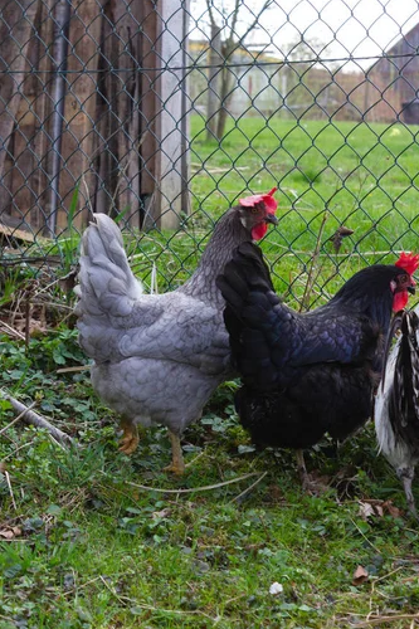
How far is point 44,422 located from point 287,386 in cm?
100

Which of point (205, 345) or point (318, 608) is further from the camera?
point (205, 345)

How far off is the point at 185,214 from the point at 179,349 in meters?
2.46

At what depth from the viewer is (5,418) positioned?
361 centimetres

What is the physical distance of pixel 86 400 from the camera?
155 inches

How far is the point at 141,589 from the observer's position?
8.50 feet

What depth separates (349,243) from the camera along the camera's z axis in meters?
5.27

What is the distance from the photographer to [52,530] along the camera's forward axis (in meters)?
2.90

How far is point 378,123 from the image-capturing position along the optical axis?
15.3m

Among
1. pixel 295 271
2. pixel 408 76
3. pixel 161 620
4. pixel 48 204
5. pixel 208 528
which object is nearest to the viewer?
pixel 161 620

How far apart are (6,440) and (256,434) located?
3.21 ft

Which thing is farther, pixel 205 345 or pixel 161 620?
pixel 205 345

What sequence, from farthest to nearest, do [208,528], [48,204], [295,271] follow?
1. [48,204]
2. [295,271]
3. [208,528]

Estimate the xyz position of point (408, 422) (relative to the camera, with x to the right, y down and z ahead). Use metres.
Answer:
(0.71, 0.38, 3.14)

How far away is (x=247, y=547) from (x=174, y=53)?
3318 mm

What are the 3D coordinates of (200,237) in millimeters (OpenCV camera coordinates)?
(-57, -501, 5661)

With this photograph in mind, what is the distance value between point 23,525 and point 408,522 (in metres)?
1.34

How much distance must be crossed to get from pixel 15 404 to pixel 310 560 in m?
1.40

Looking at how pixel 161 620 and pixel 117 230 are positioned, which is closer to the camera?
pixel 161 620

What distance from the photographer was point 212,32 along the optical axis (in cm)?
986

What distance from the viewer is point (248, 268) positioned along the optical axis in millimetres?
3195

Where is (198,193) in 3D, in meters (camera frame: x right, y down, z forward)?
(-0.10, -1.02, 7.38)

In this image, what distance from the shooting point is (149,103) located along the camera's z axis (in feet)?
18.9
